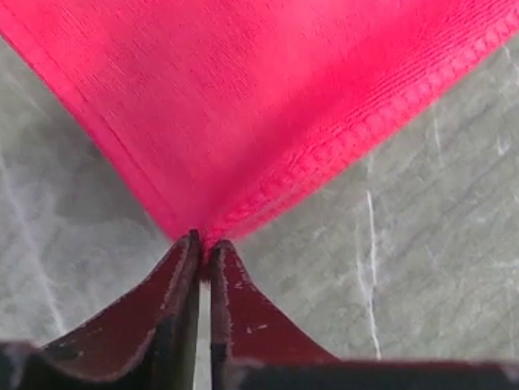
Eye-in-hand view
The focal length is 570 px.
Q1. my fingertips and the red towel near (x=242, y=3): how far apart? [cm] Round it. Number only.
A1. 7

